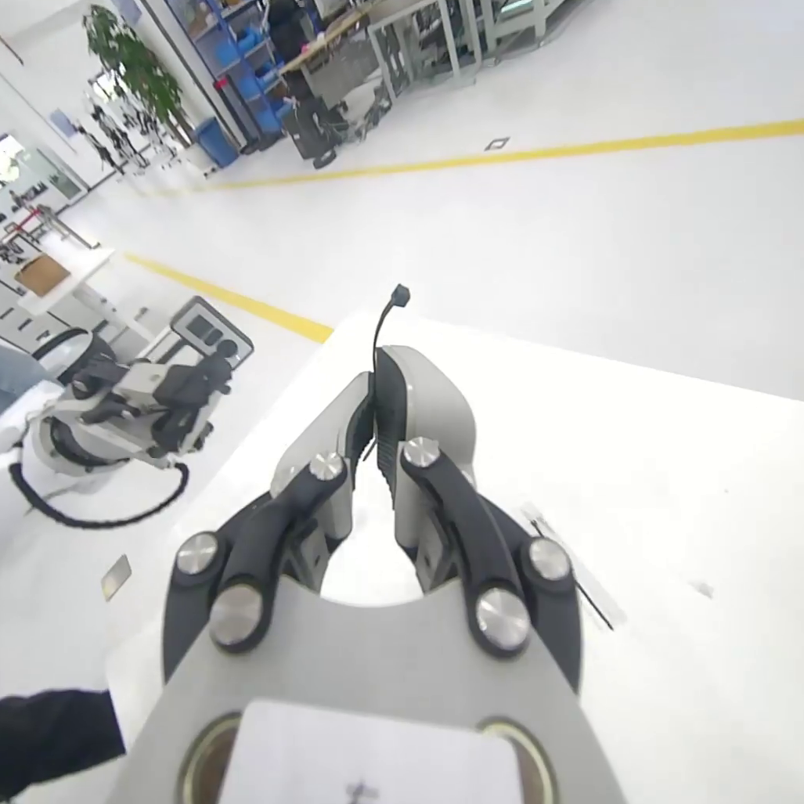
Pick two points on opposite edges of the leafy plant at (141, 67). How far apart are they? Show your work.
Real size ≈ 51.6 cm
Edges: (123, 84), (155, 55)
Size in the image = √((155 − 123)² + (84 − 55)²) = 43 px
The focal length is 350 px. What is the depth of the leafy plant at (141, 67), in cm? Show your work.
Depth = focal length × real size / size in the image = 350 × 51.6 / 43 = 420.0 cm
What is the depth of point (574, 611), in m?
0.062
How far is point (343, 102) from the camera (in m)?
3.658
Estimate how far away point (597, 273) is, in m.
1.312
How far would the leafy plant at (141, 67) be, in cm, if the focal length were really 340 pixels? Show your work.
Depth = focal length × real size / size in the image = 340 × 51.6 / 43 = 408.0 cm
